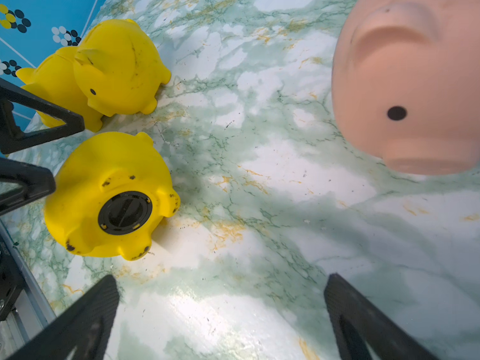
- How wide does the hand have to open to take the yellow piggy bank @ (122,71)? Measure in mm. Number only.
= 108
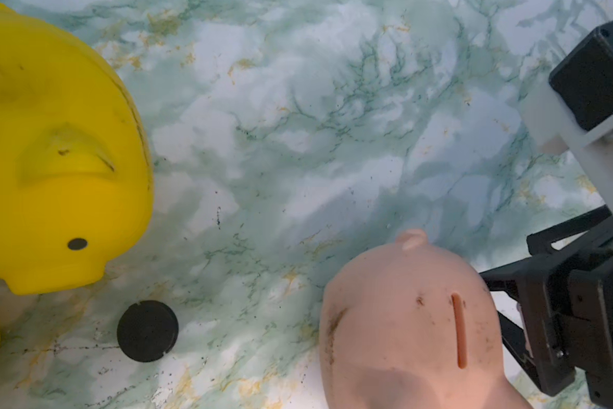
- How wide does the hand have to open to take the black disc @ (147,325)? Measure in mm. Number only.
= 35
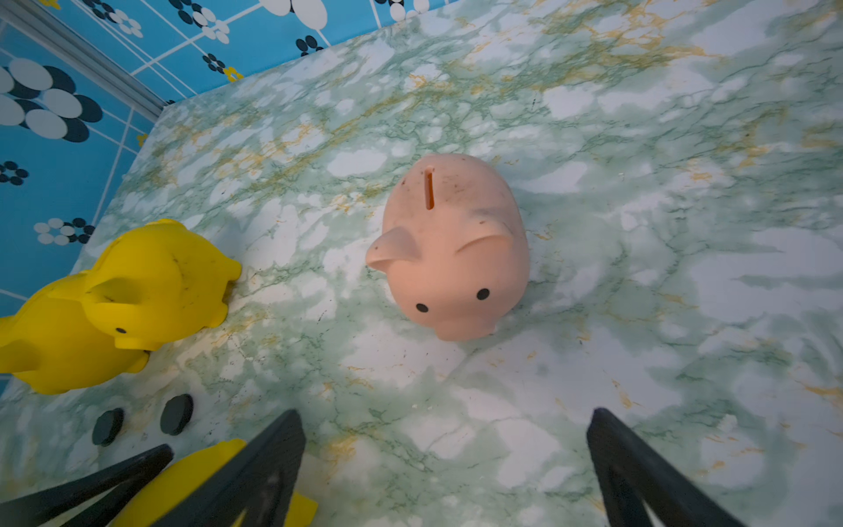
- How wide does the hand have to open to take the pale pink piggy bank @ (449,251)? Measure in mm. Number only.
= 101
